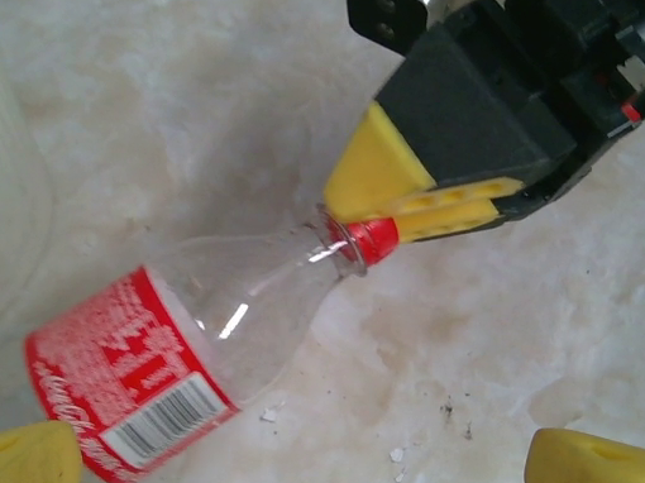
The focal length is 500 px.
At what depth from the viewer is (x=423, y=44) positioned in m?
0.165

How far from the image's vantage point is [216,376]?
0.516ft

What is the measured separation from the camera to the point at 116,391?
147mm

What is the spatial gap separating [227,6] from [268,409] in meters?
0.357

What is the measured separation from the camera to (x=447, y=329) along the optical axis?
0.310 m

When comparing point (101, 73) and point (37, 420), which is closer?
point (37, 420)

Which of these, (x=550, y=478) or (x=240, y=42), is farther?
(x=240, y=42)

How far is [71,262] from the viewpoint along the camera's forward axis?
304 millimetres

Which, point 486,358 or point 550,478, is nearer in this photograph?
point 550,478

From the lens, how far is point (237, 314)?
0.168 metres

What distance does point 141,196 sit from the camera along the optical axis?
33.6 centimetres

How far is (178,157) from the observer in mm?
357

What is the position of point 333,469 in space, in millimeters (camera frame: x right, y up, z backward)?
(6, -122, -259)

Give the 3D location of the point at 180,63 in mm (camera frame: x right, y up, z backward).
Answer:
(-116, 144, -407)

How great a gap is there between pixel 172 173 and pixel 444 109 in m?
0.238

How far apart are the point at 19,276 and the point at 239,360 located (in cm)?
19.4

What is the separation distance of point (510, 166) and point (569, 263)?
22.8cm

